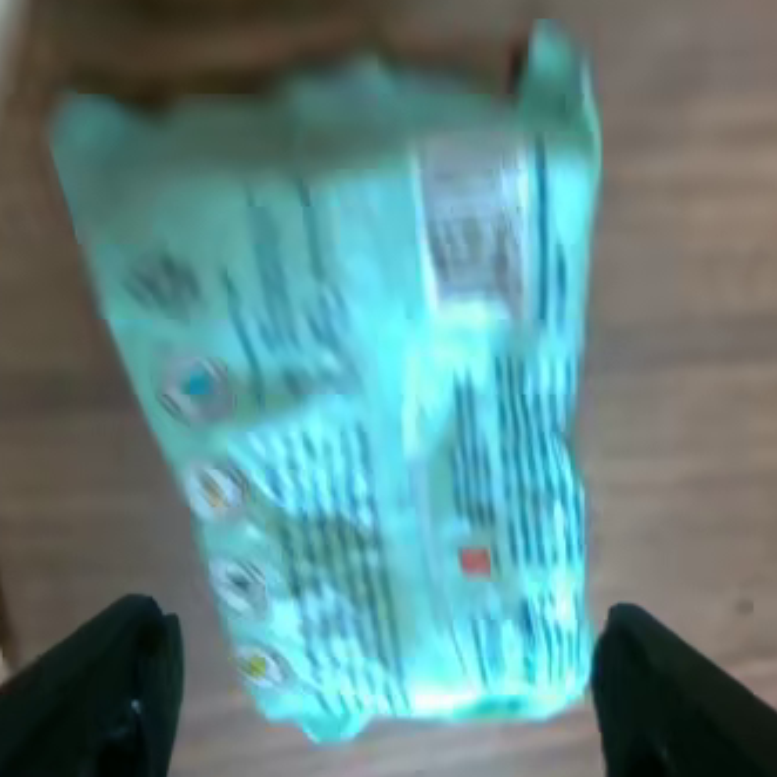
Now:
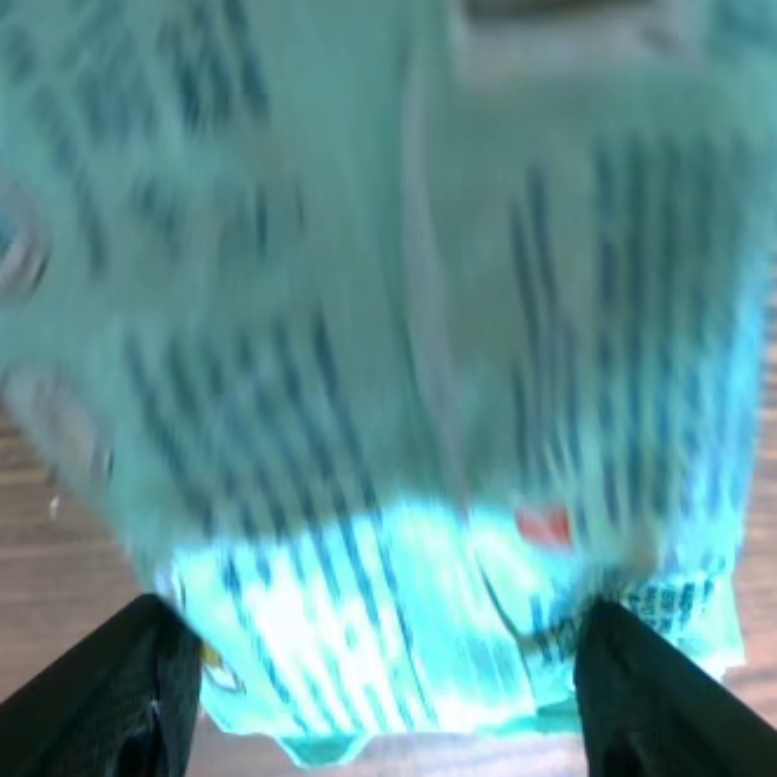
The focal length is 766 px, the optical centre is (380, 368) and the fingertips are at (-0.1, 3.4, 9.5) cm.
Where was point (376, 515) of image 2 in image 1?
[381, 553]
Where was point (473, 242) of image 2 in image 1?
[441, 398]
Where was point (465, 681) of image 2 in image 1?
[431, 678]
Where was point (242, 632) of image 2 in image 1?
[292, 638]
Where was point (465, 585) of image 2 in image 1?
[432, 604]
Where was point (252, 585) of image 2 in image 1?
[307, 601]
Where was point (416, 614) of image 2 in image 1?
[402, 625]
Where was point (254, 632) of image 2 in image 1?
[300, 638]
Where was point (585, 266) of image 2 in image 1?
[491, 414]
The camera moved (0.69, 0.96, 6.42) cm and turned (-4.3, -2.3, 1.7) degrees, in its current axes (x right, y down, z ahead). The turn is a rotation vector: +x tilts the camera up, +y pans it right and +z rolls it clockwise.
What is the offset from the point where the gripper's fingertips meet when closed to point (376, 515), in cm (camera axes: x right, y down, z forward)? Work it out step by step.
Same point in image 1: (381, 553)
Lens distortion: small
With the camera's turn undone = (381, 553) rotated by (4.3, 2.3, -1.7) degrees = (416, 493)
Disparity in x = 416 - 376 = 40 px
Pixels from centre = 416 - 380 = 36 px
Depth = (focal length * move right - pixels from centre * move ahead) / disparity = (766 * 0.69 - 36 * 6.42) / 40 = (528.54 - 231.12) / 40 = 297.42 / 40 = 7.4 cm
Right of the camera = (x - centre x) * depth / focal length = (376 - 380) * 7.4 / 766 = 0.0 cm
Down from the camera = (y - centre y) * depth / focal length = (515 - 368) * 7.4 / 766 = 1.4 cm
From the fingertips = (right, down, depth) - fingertips = (0.0, 1.4, 7.4) - (-0.1, 3.4, 9.5) = (0.1, -2.0, -2.1) cm
If I closed now, would that point be between the fingertips? no
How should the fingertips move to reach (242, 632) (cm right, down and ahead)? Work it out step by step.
Same point in image 1: (292, 638)
Lens distortion: small
With the camera's turn undone = (292, 638) rotated by (4.3, 2.3, -1.7) degrees = (332, 576)
Disparity in x = 332 - 242 = 90 px
Pixels from centre = 332 - 380 = -48 px
Depth = (focal length * move right - pixels from centre * move ahead) / disparity = (766 * 0.69 - (-48) * 6.42) / 90 = (528.54 - (-308.16)) / 90 = 836.7 / 90 = 9.3 cm
Right of the camera = (x - centre x) * depth / focal length = (242 - 380) * 9.3 / 766 = -1.7 cm
Down from the camera = (y - centre y) * depth / focal length = (632 - 368) * 9.3 / 766 = 3.2 cm
From the fingertips = (right, down, depth) - fingertips = (-1.7, 3.2, 9.3) - (-0.1, 3.4, 9.5) = (-1.6, -0.2, -0.2) cm
If I closed now, would that point be between the fingertips? yes
